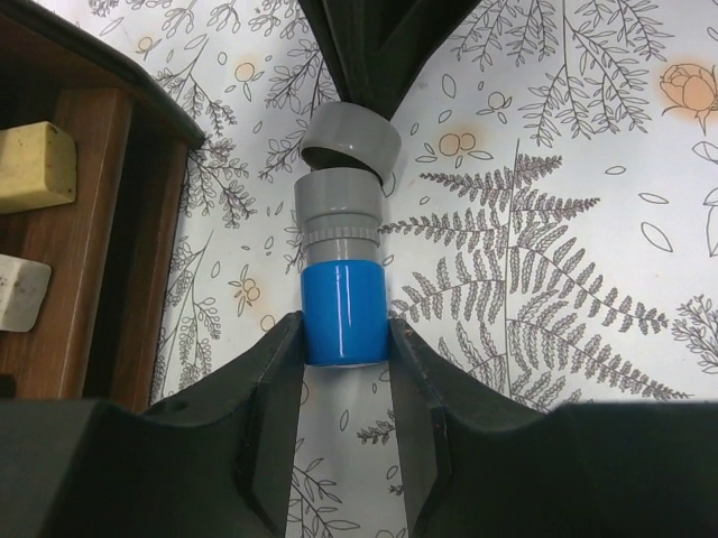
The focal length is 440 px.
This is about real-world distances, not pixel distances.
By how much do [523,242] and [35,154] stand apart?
0.507 feet

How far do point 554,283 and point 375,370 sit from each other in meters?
0.068

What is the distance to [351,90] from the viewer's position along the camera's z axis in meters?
0.138

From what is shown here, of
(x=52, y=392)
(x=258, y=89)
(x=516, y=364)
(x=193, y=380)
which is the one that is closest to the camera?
(x=52, y=392)

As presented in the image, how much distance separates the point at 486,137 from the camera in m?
0.162

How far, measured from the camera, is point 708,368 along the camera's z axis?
0.134 m

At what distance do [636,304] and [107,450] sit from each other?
6.07 inches

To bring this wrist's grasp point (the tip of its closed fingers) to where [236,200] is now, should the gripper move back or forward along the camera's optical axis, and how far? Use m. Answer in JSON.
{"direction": "forward", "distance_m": 0.026}

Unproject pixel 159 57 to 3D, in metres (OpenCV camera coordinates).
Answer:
(-0.086, -0.098, 0.198)

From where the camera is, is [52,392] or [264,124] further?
[264,124]

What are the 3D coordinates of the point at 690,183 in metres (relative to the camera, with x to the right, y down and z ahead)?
(0.114, -0.030, 0.145)

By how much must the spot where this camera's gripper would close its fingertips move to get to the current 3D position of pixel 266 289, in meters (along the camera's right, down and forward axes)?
(-0.030, -0.012, 0.017)

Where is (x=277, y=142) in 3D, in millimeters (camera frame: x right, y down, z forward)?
(-29, -53, 177)

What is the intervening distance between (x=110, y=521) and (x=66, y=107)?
149mm

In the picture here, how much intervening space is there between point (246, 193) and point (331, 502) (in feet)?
0.388

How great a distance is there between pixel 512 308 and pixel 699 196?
0.072 m

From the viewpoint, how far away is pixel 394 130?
0.146 metres

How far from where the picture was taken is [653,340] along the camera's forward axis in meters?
0.138

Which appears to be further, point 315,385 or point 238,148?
point 238,148

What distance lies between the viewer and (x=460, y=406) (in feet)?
0.246

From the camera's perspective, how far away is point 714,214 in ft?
0.466

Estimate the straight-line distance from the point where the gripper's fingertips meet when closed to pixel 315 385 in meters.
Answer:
0.025

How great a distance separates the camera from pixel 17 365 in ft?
0.416

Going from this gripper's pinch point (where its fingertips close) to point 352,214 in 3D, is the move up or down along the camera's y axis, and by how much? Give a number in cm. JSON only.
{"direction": "up", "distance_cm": 3.6}

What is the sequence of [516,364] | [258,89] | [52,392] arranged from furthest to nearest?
1. [258,89]
2. [516,364]
3. [52,392]

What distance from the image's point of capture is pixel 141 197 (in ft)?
0.557

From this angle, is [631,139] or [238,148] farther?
[238,148]
